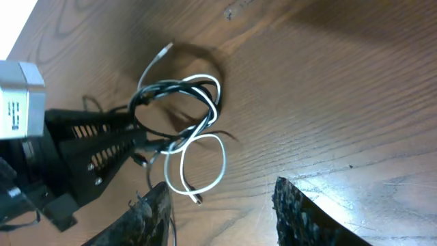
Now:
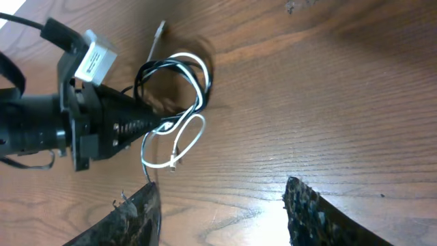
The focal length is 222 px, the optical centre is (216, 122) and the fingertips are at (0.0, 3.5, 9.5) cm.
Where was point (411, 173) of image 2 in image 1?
[368, 139]
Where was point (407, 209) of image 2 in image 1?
[374, 174]
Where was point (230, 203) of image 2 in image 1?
[224, 208]
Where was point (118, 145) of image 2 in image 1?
[102, 181]
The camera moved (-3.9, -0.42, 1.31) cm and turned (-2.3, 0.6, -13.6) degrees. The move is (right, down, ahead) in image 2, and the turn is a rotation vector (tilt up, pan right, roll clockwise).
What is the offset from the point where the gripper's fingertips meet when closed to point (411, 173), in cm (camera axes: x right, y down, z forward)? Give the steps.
In image 1: (368, 139)
Lens distortion: small
Without the rotation = (368, 139) rotated by (2.3, -0.6, 13.6) degrees = (357, 165)
Parallax in x = 357 - 411 = -54 px
Pixels from centre = 357 - 216 = 141 px
Depth = (focal length * move right - pixels from centre * move ahead) / parallax = (222 * (-3.9) - 141 * 1.31) / (-54) = (-865.8 - 184.71) / (-54) = -1050.51 / (-54) = 19.5 cm
Right of the camera ≈ 17.3 cm
Down from the camera ≈ 4.5 cm
From the fingertips = (right, down, depth) - fingertips = (17.3, 4.5, 19.5) - (0.0, 3.5, 9.5) = (17.3, 1.0, 10.0) cm
Between the fingers? no
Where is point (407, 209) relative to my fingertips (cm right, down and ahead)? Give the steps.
In image 1: (374, 174)
Lens distortion: small
Without the rotation = (374, 174) rotated by (2.3, -0.6, 13.6) degrees = (353, 199)
Parallax in x = 353 - 407 = -54 px
Pixels from centre = 353 - 216 = 137 px
Depth = (focal length * move right - pixels from centre * move ahead) / parallax = (222 * (-3.9) - 137 * 1.31) / (-54) = (-865.8 - 179.47) / (-54) = -1045.27 / (-54) = 19.4 cm
Right of the camera ≈ 16.9 cm
Down from the camera ≈ 7.7 cm
From the fingertips = (right, down, depth) - fingertips = (16.9, 7.7, 19.4) - (0.0, 3.5, 9.5) = (16.9, 4.2, 9.9) cm
Between the fingers? no
